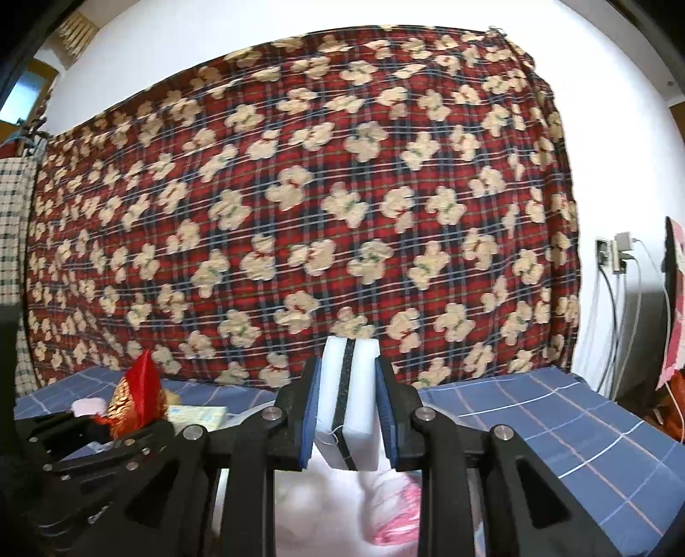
Give me the depth of the white sponge at pixel [351, 398]. [centimetres] Answer: 10.5 cm
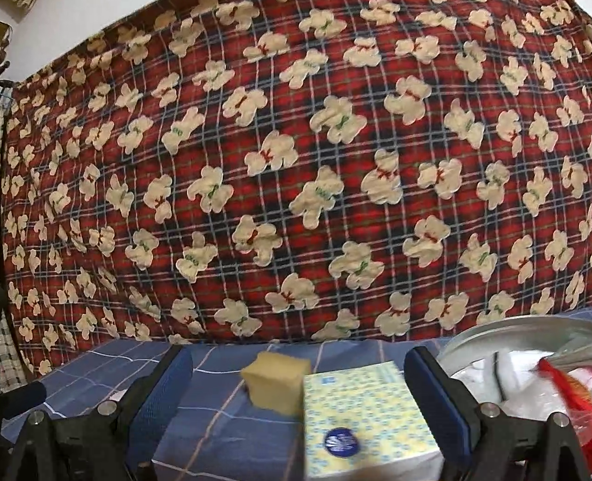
Give me the depth of pixel [206, 220]. [centimetres] Answer: 41.5 cm
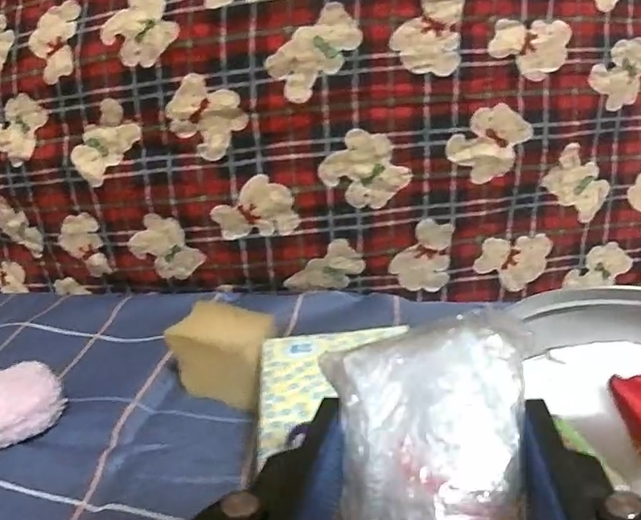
Give me the depth of the yellow sponge at pixel [218, 354]. [centimetres] Answer: 30.1 cm
